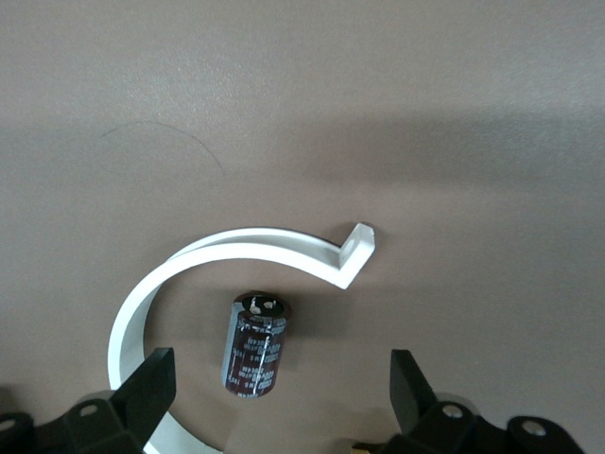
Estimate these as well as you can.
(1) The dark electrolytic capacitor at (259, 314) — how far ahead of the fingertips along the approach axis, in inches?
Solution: Approximately 0.7 inches
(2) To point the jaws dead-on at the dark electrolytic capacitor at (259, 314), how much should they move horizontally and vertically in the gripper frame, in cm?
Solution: Left 1.2 centimetres, up 2.0 centimetres
